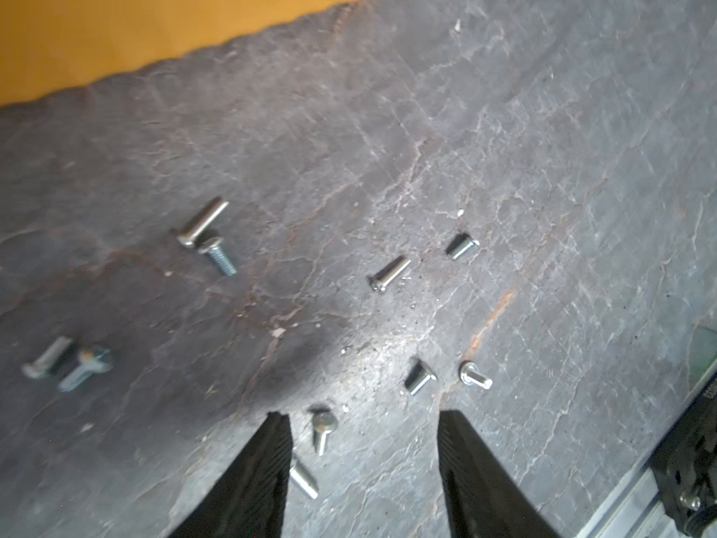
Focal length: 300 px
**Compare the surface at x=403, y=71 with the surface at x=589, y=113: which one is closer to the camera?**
The surface at x=403, y=71 is nearer the lens.

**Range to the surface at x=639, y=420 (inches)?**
Looks like 8.7 inches.

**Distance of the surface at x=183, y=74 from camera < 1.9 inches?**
Nope.

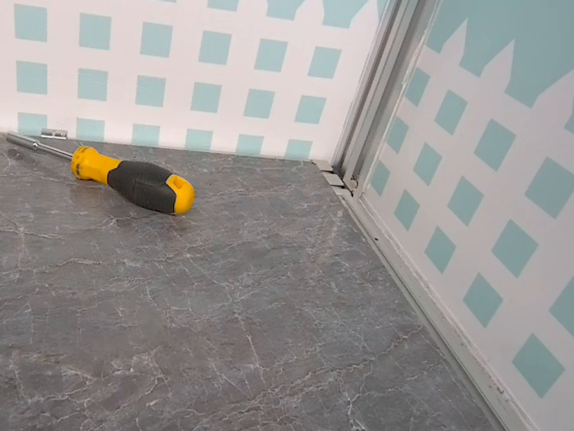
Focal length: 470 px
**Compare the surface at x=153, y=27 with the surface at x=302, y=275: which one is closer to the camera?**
The surface at x=302, y=275 is nearer the lens.

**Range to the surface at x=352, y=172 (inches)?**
Looks like 23.2 inches.

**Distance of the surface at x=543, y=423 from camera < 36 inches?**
Yep.

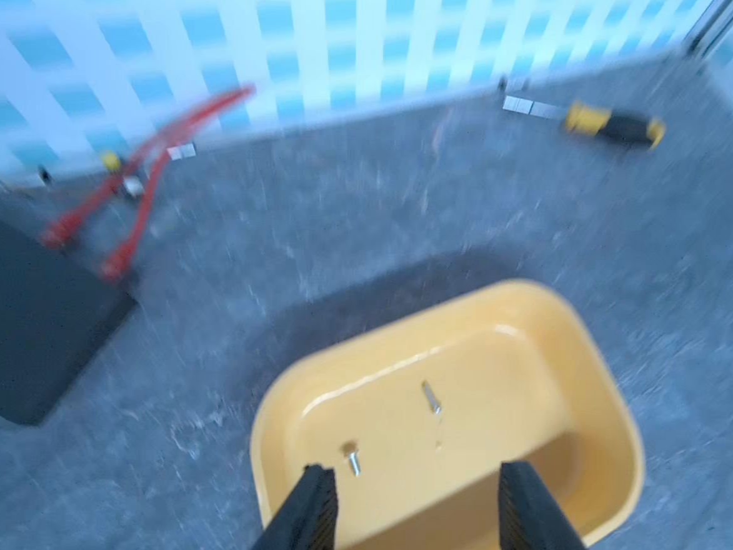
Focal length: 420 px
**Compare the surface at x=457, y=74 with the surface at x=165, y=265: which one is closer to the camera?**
The surface at x=165, y=265 is nearer the lens.

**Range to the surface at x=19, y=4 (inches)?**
Looks like 12.5 inches.

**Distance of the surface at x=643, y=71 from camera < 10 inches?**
Nope.

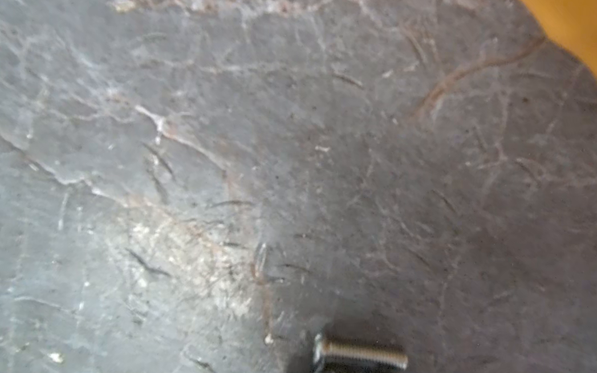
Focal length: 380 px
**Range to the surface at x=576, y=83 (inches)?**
Looks like 3.0 inches.

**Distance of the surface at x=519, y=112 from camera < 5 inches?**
Yep.

